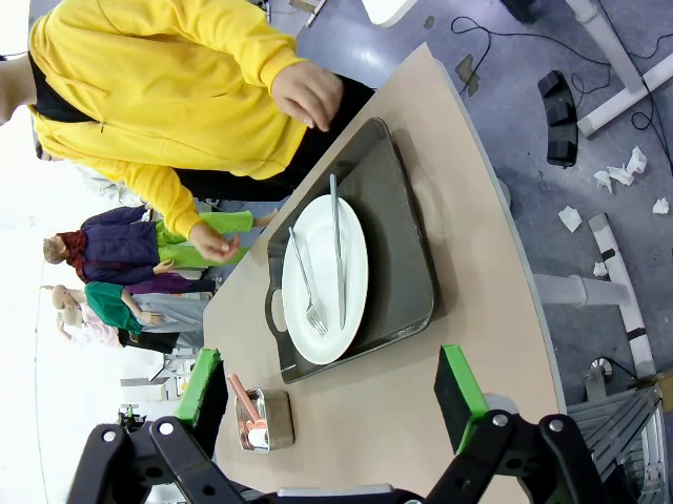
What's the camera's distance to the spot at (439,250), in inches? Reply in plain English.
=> From the viewpoint of this photo, the spot at (439,250) is 16.2 inches away.
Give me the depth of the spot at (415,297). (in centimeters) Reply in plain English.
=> Along the camera's viewing axis, the spot at (415,297) is 43.0 centimeters out.
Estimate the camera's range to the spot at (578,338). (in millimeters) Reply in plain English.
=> The estimated depth of the spot at (578,338) from the camera is 1054 millimeters.
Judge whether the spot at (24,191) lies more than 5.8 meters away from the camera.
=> Nope.
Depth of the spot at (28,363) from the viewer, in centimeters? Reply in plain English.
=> Seen from the camera, the spot at (28,363) lies at a depth of 336.8 centimeters.
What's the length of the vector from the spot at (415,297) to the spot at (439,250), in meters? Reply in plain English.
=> From the spot at (415,297) to the spot at (439,250) it is 0.061 meters.
